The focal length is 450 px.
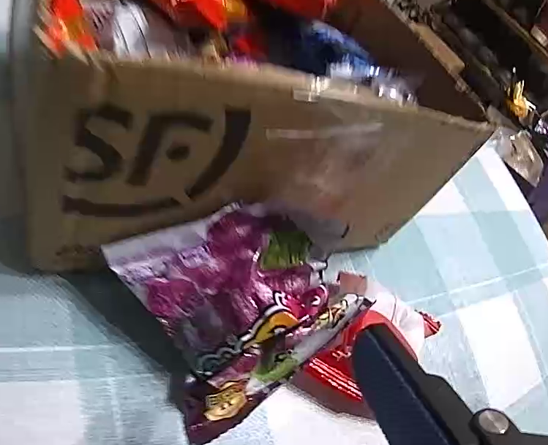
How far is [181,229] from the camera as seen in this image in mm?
173

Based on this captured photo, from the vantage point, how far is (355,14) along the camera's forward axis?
27.0 cm

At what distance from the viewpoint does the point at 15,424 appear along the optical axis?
13.7cm

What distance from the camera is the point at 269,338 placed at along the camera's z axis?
164 millimetres

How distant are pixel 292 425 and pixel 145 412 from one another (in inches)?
2.65

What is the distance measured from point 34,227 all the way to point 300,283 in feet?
0.345

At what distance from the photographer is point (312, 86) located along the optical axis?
13.7 centimetres

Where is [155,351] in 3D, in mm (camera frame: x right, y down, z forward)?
(-49, 56, 182)

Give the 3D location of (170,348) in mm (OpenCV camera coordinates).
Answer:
(-43, 55, 186)

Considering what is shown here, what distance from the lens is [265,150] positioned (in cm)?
15.4

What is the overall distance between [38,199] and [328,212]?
0.411ft

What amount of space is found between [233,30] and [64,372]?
177mm

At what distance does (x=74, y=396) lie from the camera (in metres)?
0.155

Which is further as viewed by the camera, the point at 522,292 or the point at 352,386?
the point at 522,292

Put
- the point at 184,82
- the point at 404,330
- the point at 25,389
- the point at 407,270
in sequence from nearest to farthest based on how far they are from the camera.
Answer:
the point at 184,82
the point at 25,389
the point at 404,330
the point at 407,270

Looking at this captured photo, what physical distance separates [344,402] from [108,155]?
162 mm

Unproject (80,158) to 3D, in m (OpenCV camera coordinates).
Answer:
(-0.059, -0.020, 0.129)

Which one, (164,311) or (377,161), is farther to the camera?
(377,161)

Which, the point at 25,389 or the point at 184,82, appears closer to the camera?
the point at 184,82

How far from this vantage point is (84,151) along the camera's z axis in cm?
12.7

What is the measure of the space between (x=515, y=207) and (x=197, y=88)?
1.335 ft

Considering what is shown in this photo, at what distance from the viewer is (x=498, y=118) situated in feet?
3.719

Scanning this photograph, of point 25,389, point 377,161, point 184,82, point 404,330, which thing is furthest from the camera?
point 404,330
